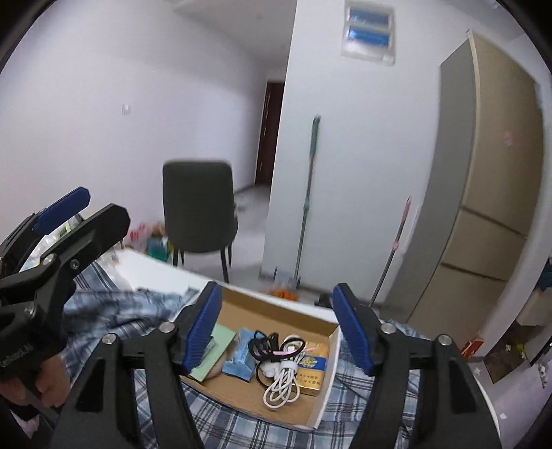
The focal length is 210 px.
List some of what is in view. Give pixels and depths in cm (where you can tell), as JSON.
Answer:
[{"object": "white cable", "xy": [281, 383]}, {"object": "cardboard box", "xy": [273, 313], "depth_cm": 35.0}]

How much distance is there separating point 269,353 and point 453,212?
2.907 feet

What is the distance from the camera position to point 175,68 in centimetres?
149.0

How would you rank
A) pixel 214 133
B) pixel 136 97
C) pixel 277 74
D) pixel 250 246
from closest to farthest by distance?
pixel 136 97 → pixel 250 246 → pixel 214 133 → pixel 277 74

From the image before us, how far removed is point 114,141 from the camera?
1.245m

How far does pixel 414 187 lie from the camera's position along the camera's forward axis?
1.047 m

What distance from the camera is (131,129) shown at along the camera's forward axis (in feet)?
4.467

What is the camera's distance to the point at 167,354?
0.062 metres

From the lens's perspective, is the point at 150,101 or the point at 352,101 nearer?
the point at 352,101

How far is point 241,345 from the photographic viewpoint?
27.0cm

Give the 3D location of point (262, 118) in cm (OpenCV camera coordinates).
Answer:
(-25.3, -218.2, 372.6)

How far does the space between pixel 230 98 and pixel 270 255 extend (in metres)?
2.437

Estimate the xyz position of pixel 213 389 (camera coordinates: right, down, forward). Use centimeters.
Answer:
(-8.5, 21.8, 22.3)

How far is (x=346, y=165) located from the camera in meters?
1.156

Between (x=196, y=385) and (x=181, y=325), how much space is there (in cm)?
19.8

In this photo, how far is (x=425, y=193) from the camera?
101.7 cm

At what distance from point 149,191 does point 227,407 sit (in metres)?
2.107

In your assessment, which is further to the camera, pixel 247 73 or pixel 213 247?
pixel 247 73
